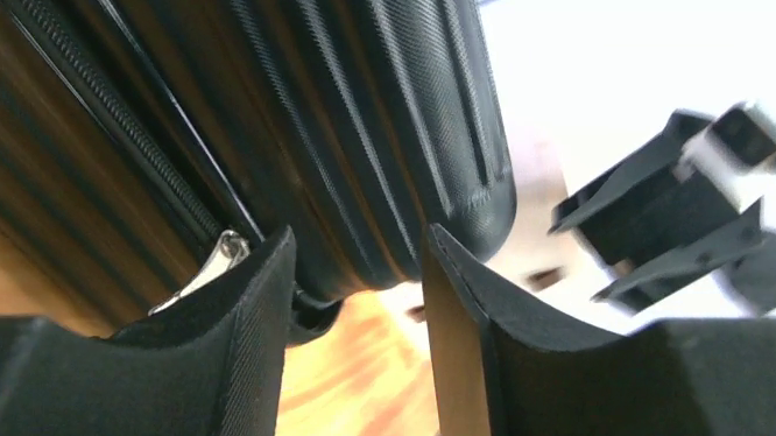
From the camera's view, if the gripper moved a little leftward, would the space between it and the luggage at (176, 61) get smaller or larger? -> smaller
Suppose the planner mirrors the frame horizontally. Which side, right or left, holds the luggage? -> right
